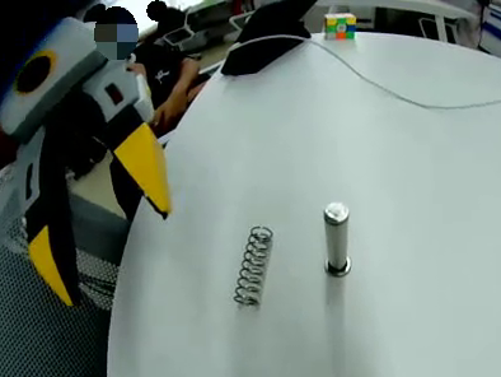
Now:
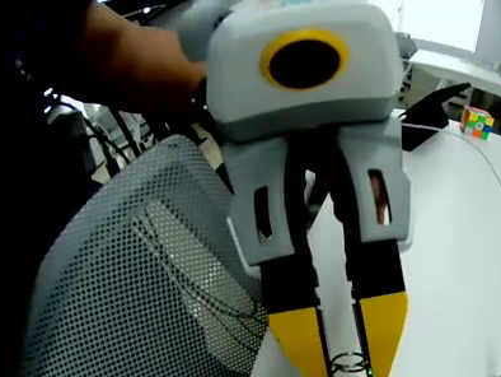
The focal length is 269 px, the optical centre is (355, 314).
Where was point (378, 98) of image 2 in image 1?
moved
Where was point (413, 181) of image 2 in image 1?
[252, 95]
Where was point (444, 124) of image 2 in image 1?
[304, 38]
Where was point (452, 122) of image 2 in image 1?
[315, 35]
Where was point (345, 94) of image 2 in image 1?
moved
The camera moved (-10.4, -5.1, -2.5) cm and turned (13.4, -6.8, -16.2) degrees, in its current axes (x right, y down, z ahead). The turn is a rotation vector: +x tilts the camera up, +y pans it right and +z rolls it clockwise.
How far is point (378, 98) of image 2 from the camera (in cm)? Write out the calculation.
In image 1: it moved, so can't triangulate
Depth by eye ≈ 8.1 cm
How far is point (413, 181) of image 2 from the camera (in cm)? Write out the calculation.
In image 1: (252, 95)
Lens distortion: too large to triangulate
Depth by eye ≈ 32.7 cm
